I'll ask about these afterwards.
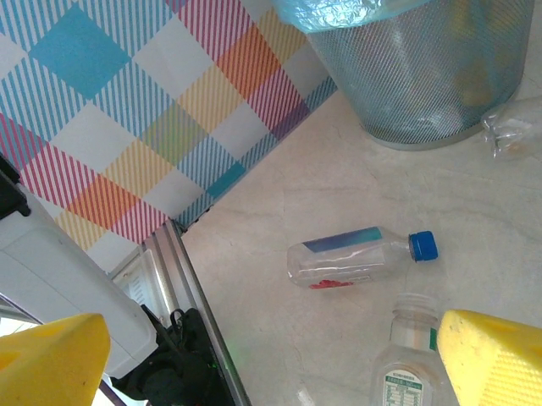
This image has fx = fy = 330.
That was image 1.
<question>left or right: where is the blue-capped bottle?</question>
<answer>Right</answer>
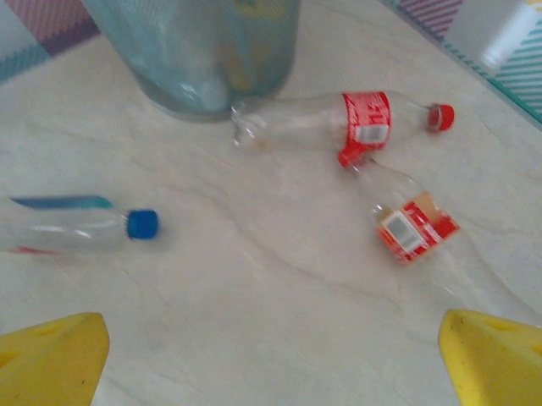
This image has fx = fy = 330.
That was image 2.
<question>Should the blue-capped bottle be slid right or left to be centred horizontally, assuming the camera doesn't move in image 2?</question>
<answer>Right</answer>
